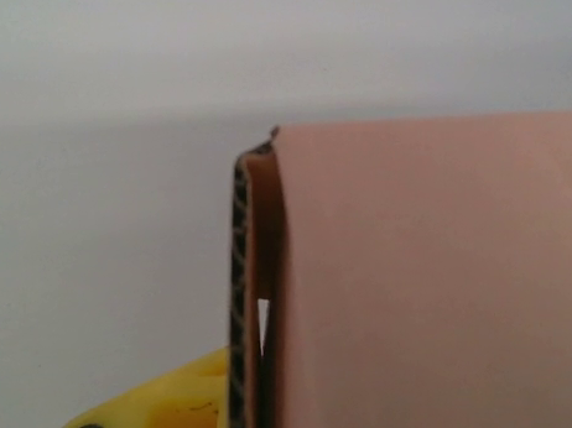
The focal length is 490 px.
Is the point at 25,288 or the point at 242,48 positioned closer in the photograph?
the point at 25,288

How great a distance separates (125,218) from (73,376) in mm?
73

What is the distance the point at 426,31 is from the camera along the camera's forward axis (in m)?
0.36

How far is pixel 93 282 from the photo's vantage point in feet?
0.68

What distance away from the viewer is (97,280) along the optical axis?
20.7 cm

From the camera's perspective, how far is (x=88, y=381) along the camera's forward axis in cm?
18.7

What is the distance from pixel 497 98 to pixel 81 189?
0.913ft

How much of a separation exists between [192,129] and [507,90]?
8.97 inches

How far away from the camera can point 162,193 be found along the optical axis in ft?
0.78

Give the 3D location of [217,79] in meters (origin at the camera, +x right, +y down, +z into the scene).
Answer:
(-0.041, -0.080, 0.283)

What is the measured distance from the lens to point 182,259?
0.730 ft

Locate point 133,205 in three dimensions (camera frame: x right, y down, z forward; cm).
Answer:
(-7.4, -0.4, 22.9)

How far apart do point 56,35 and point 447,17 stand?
0.934ft

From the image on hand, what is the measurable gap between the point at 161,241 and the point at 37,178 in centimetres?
6.7

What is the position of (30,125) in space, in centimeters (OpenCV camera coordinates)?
(-13.0, -4.5, 23.6)

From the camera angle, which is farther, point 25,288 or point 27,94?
point 27,94

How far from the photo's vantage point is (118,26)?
0.28m

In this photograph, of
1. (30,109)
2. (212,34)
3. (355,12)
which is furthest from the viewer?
(355,12)

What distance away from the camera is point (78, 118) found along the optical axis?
245mm

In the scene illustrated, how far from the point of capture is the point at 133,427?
6.3cm

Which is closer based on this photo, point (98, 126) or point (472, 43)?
point (98, 126)

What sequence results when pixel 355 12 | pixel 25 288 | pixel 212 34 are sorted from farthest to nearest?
pixel 355 12 → pixel 212 34 → pixel 25 288

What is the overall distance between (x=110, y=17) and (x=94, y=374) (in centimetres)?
21.1
